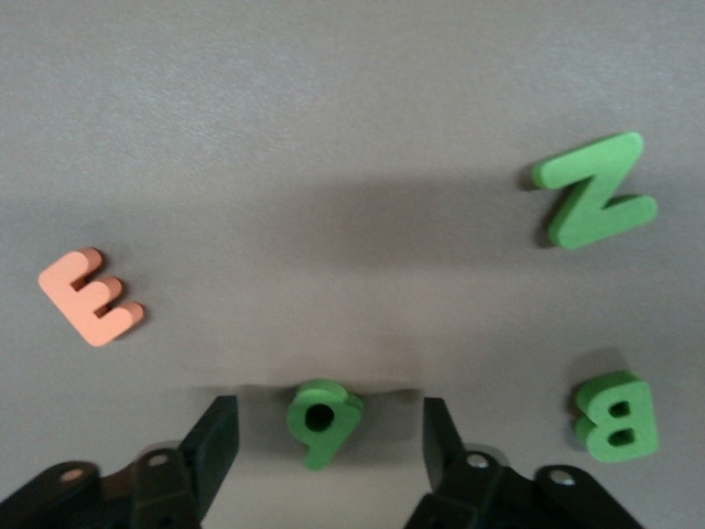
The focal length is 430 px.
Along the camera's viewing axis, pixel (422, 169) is 13.9 cm out.
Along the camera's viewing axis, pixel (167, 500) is 8.9 cm out.
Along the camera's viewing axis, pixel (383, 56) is 13.1 cm out.
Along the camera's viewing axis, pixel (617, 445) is 15.4 cm out.
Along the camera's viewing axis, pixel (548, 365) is 15.5 cm out.
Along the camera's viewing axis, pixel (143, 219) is 14.5 cm out.
